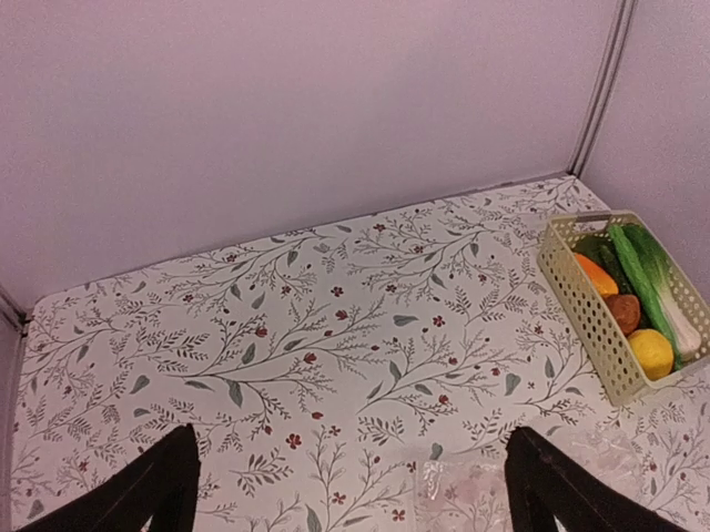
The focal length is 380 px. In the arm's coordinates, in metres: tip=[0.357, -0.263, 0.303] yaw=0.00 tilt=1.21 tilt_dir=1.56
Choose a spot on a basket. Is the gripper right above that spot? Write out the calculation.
Basket: at (625, 381)
Going straight down, the gripper lands at: (343, 525)
Gap right in the image ≈ 0.333 m
Gap up in the image ≈ 0.114 m
Image right, in the arm's axes = (cos(yaw), sin(yaw)) = (cos(0.00), sin(0.00)) = (1.000, 0.000)
Image up, in the arm's axes = (-sin(yaw), cos(yaw)) = (0.000, 1.000)
Move = gap right * image right + gap up * image up = 0.333 * (1.000, 0.000) + 0.114 * (0.000, 1.000) = (0.333, 0.114) m
Target = tip + move = (0.357, -0.263) + (0.333, 0.114) = (0.690, -0.149) m
Length of the move = sqrt(0.333^2 + 0.114^2) = 0.352 m
Lined up (within 0.02 m)? 0.352 >= 0.02, so no
